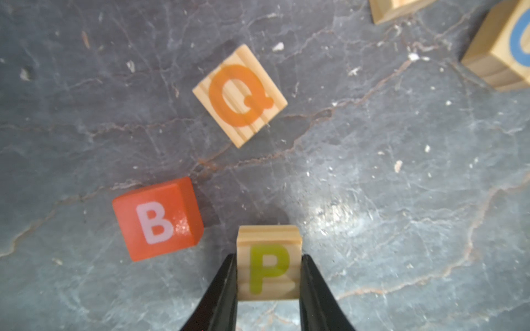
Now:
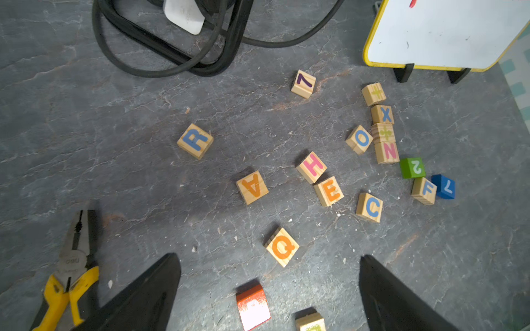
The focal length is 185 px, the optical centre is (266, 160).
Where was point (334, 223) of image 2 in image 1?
[395, 75]
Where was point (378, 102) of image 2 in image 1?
out of view
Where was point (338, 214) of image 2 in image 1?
[412, 55]
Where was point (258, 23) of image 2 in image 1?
out of view
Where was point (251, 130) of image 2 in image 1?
out of view
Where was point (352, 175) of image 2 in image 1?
out of view
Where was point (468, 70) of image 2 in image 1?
out of view
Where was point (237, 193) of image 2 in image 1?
out of view
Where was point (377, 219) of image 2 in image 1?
[529, 75]
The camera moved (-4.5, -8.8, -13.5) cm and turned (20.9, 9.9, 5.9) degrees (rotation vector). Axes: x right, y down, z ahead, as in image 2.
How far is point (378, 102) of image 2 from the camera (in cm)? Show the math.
Match in image 1: out of view, so can't triangulate
Depth by eye ≈ 31.4 cm
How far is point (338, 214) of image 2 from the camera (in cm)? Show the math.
Match in image 1: (412, 55)
Lens distortion: small, but non-square pixels can throw off triangulation
Depth by eye ≈ 25.7 cm
